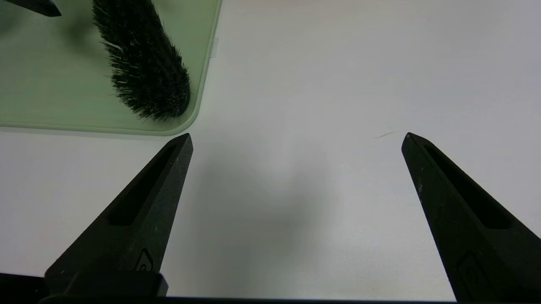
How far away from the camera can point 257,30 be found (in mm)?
342

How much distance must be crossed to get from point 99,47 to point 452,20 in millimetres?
440

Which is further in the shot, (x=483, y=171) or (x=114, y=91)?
(x=114, y=91)

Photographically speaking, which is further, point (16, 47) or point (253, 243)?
point (16, 47)

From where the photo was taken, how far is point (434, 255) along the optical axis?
0.798 ft

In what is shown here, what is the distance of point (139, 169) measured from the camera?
0.929 feet

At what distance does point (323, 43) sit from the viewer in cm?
33.1

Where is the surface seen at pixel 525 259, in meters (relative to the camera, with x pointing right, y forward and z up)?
(0.057, 0.062, -0.024)

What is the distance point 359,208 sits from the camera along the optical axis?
26.0cm

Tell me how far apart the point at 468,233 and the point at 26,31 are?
498 millimetres

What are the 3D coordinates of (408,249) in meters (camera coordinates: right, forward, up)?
(0.123, 0.246, -0.086)

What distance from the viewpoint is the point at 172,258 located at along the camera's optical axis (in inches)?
9.89

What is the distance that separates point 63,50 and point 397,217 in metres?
0.432

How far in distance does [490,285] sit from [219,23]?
1.198ft

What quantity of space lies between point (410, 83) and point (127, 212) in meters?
0.315

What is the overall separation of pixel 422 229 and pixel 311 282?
114 millimetres

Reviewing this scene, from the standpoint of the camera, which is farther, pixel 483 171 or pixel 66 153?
pixel 66 153

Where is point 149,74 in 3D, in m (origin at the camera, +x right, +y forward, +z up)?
(-0.109, 0.241, 0.070)

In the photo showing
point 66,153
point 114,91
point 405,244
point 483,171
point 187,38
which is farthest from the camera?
point 187,38

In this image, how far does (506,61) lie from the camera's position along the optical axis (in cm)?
31.1

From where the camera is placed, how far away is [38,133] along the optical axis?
303 millimetres

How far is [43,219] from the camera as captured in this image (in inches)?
10.57

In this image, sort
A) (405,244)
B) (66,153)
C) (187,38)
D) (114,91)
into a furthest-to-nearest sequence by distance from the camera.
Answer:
(187,38) → (114,91) → (66,153) → (405,244)
